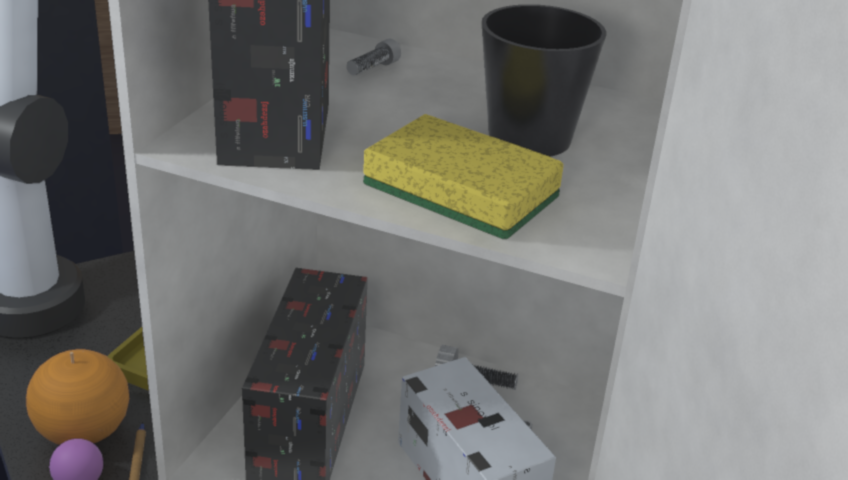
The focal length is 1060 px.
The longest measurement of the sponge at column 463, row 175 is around 11.4 centimetres.
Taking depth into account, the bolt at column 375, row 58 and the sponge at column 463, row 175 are 20.9 centimetres apart.
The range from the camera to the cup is 67.0 centimetres.
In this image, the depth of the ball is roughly 81.6 centimetres.
